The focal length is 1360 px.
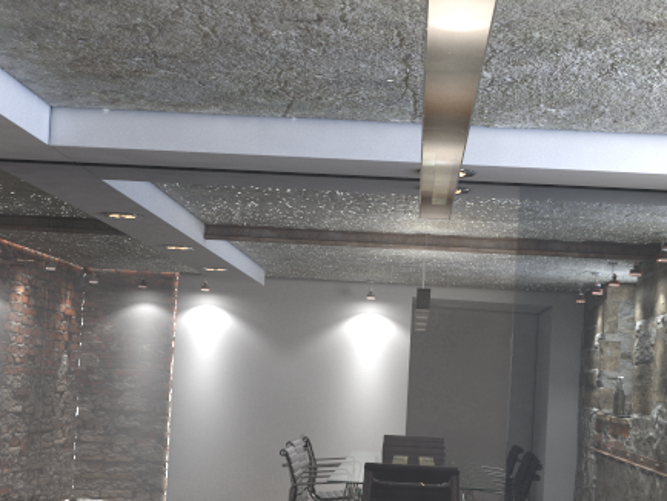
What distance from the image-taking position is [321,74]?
163 inches

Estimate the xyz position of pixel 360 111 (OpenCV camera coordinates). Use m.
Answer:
(0.09, -0.47, 4.66)

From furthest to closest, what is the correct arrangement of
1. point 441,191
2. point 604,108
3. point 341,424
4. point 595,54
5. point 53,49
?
point 341,424
point 604,108
point 53,49
point 595,54
point 441,191

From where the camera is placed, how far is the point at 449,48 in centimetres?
159

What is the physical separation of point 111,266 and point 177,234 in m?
0.28

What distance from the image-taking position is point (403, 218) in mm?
5195

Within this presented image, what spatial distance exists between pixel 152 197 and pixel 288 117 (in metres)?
0.73

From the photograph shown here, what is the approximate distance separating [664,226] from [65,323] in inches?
90.7

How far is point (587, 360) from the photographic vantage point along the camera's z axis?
5.07m

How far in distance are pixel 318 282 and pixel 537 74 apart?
152cm

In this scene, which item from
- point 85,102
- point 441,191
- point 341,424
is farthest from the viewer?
point 341,424

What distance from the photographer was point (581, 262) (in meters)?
5.11

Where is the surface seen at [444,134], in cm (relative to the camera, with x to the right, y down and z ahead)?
(17, -18, 213)

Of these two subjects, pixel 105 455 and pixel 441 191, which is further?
pixel 105 455

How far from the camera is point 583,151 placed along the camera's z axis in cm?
477

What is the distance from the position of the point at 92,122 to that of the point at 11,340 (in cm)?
95

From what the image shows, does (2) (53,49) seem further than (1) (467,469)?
No

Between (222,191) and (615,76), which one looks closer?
(615,76)

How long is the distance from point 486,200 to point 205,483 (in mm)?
1514

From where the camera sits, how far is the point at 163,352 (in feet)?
17.1

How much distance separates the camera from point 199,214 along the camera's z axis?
524cm

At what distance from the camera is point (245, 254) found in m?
5.22

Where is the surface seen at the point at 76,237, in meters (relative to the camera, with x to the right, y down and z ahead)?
(-0.98, -0.05, 5.26)
